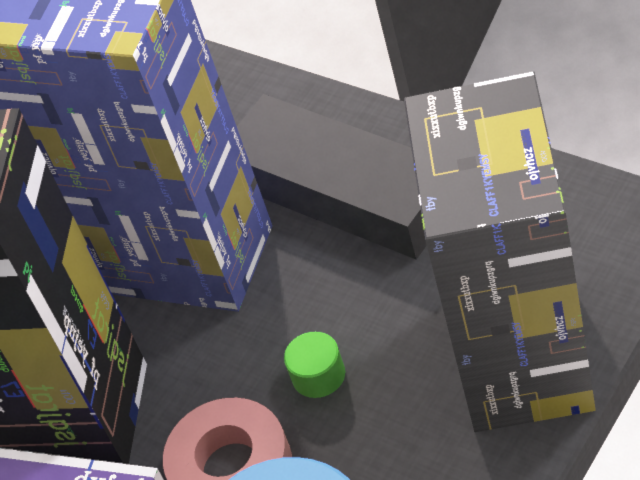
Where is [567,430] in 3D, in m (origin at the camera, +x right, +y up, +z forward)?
(0.130, -0.100, 0.914)

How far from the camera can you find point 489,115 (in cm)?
83.4

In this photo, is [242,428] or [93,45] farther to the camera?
[242,428]

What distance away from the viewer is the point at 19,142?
82.8cm

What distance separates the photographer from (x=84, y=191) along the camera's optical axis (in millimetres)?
953

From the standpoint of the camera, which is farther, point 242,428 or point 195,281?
point 195,281

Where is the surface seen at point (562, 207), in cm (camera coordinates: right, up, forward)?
(11.0, 1.5, 79.1)

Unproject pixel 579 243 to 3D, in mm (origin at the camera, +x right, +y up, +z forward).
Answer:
(147, -2, 988)

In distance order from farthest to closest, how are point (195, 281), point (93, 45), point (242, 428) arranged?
point (195, 281), point (242, 428), point (93, 45)

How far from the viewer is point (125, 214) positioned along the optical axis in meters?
0.959

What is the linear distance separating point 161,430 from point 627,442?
31.52 inches

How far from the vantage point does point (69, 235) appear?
886mm

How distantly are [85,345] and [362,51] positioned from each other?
3.963ft

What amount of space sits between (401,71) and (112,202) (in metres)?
0.903

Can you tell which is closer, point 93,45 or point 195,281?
point 93,45

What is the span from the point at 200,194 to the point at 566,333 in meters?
0.213

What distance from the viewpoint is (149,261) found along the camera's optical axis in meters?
0.991

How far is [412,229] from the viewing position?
987 mm

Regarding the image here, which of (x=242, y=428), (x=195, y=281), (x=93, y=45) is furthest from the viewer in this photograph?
(x=195, y=281)

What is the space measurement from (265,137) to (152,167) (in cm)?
14.4

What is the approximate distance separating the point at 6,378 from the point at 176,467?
104 mm

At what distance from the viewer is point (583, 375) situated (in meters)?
0.891

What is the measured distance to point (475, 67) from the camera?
2.010 meters
